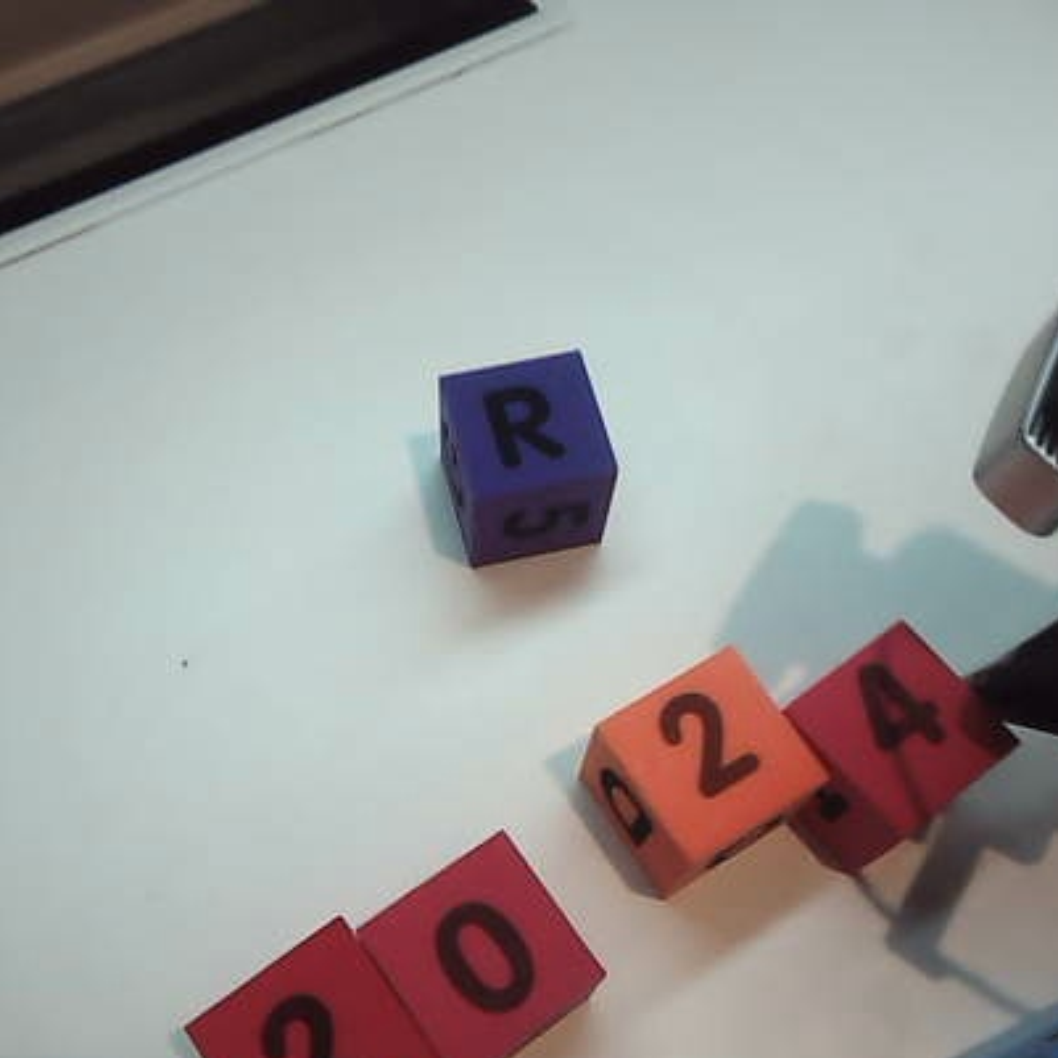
what depth is the red block at [489, 964] at
Round it. -> The red block at [489, 964] is at a depth of 0.33 meters.
Does a 0.09 meters opening suffice to grasp the red block at [489, 964] across its width? -> Yes
